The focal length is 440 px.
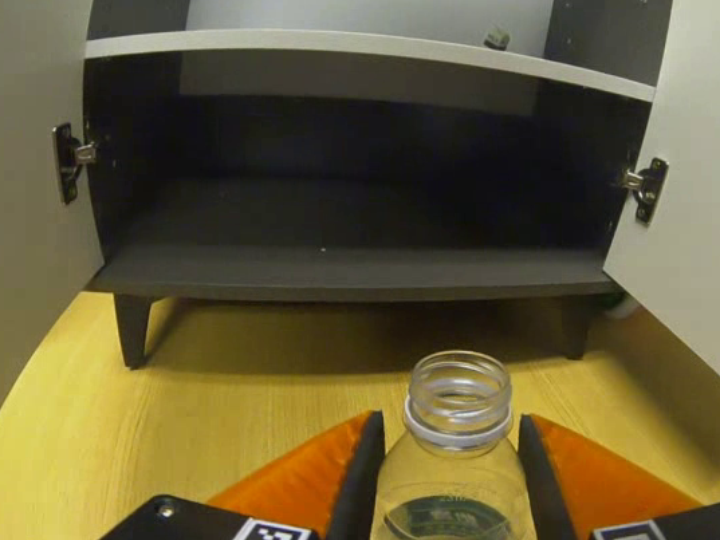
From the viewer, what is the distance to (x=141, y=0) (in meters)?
0.285

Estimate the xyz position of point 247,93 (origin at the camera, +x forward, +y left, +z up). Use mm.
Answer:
(462, 144, 233)

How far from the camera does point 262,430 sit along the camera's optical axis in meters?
0.322

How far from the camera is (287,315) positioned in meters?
0.449

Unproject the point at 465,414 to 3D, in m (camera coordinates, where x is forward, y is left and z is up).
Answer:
(0.112, -0.028, -0.047)

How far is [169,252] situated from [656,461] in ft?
1.489

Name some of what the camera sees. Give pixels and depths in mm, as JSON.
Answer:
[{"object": "bottle", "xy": [451, 501], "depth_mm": 111}]

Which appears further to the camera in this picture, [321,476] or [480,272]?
[480,272]

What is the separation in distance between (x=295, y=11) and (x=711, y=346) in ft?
1.841

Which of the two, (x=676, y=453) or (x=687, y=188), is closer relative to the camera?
(x=687, y=188)

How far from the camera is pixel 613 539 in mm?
59

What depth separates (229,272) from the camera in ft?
1.014

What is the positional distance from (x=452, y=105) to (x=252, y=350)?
0.388 m

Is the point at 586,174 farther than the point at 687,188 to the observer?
Yes

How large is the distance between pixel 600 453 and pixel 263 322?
0.373 metres

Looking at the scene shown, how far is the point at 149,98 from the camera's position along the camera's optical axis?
0.365m

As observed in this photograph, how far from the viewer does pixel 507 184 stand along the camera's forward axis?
504mm

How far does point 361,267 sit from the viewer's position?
32.5cm
